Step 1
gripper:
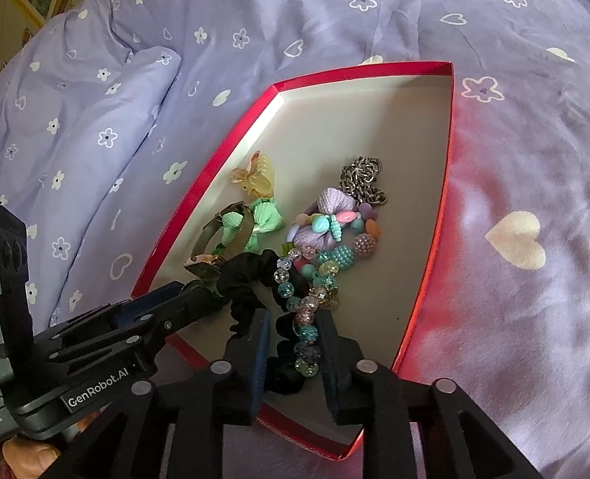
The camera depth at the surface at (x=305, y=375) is 11.5 cm.
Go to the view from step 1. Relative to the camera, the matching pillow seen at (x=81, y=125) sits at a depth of 40.6 cm.
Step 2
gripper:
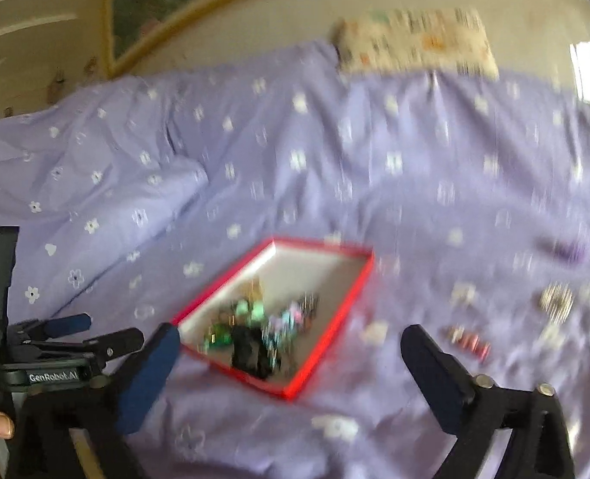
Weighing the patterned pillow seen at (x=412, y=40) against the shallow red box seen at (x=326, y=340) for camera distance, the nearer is the shallow red box.
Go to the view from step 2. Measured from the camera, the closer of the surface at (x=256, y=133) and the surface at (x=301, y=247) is the surface at (x=301, y=247).
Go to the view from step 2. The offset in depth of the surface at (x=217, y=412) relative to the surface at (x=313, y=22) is -48.7 cm.
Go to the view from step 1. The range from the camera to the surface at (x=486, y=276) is 10.3 cm.
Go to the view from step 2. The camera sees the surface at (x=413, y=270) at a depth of 38.9 cm.
